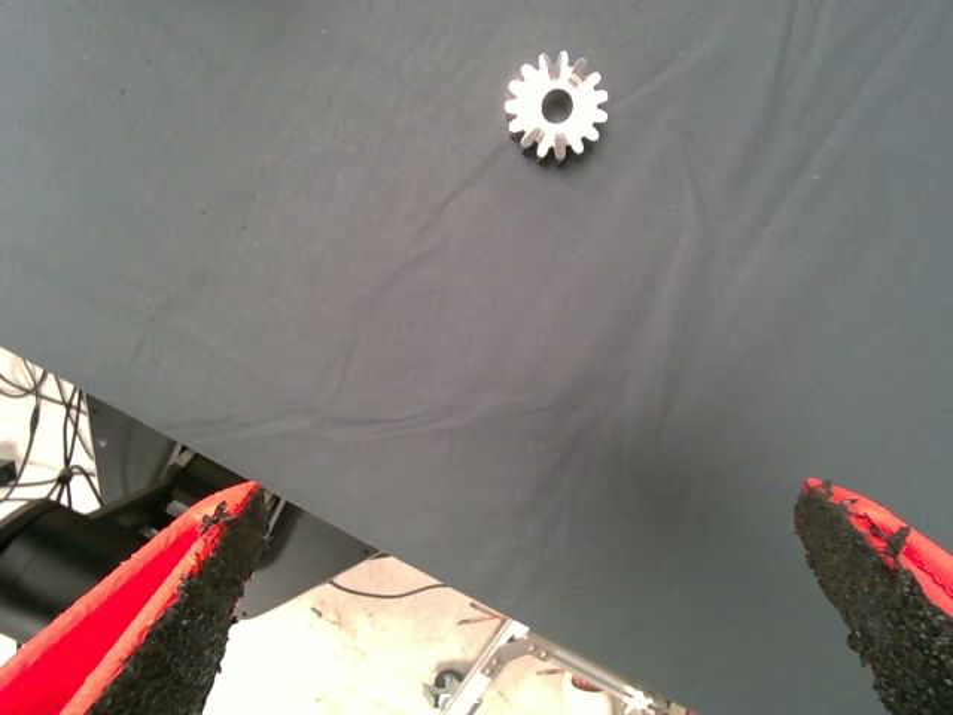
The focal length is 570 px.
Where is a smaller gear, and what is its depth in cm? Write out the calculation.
Location: (554, 103)
Endpoints: (521, 135), (596, 72)
Apparent size = √((596 - 521)² + (135 - 72)²) = 98 px
Physical size ≈ 4.8 cm
Distance = focal length × physical size / apparent size = 570 × 4.8 / 98 = 27.9 cm
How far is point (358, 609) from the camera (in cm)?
133.0
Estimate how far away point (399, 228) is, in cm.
33.1
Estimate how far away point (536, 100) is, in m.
0.29
